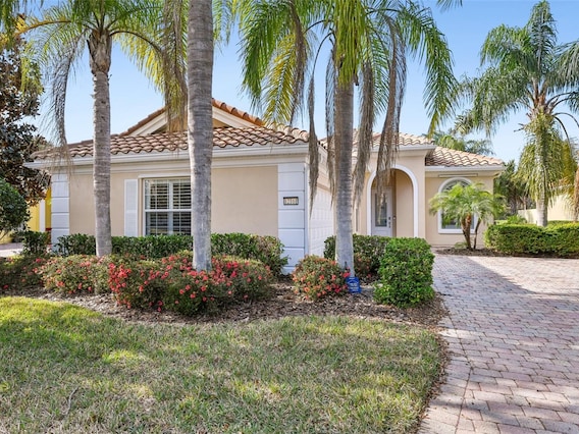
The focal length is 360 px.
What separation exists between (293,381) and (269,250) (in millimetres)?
5651

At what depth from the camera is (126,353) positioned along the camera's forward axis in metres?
4.36

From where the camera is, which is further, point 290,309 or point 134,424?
point 290,309

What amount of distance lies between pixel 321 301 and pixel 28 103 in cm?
1481

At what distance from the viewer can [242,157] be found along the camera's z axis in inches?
397

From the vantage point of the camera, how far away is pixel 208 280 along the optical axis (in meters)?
5.97

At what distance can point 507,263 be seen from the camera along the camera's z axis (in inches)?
512

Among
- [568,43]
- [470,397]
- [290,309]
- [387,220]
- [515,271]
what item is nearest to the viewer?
[470,397]

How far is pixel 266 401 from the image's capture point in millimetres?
3272

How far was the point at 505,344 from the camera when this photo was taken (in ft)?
16.5

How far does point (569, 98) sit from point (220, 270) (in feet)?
52.1

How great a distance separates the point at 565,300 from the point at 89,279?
9839 mm

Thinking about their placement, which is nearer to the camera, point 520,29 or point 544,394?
point 544,394

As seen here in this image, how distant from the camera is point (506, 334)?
5451 millimetres

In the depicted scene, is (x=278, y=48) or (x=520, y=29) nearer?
(x=278, y=48)

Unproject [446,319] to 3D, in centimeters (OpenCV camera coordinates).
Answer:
(261, 170, 618)

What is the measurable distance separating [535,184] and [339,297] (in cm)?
1171

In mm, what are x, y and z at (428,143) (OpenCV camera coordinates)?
(6210, -3312, 16606)

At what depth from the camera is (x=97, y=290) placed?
7.44 metres

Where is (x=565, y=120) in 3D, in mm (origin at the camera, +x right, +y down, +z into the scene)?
(11033, -3865, 15087)

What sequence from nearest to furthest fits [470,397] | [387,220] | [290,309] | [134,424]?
[134,424] < [470,397] < [290,309] < [387,220]

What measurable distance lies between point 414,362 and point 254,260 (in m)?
4.81

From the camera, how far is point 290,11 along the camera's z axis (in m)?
7.26
